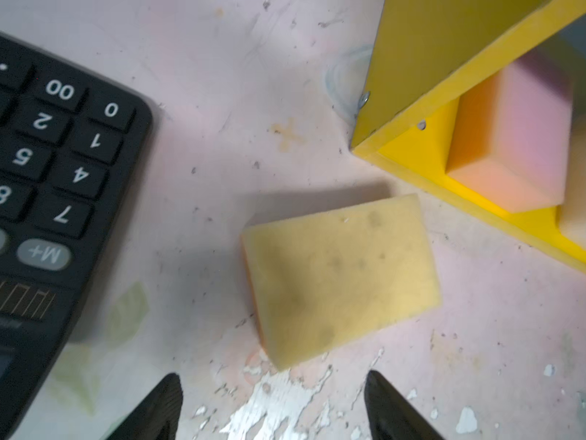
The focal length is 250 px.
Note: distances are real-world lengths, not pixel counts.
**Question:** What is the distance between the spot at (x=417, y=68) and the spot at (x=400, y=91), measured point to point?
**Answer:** Roughly 1.1 cm.

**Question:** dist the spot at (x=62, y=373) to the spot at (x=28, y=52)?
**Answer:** Roughly 13.8 cm.

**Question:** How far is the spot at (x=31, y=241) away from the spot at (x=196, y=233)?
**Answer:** Roughly 6.7 cm.

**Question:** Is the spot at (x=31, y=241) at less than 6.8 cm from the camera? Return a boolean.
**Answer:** False

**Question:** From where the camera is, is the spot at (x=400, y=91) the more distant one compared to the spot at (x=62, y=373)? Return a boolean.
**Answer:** True

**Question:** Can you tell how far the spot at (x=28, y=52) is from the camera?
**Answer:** Roughly 10.7 cm.

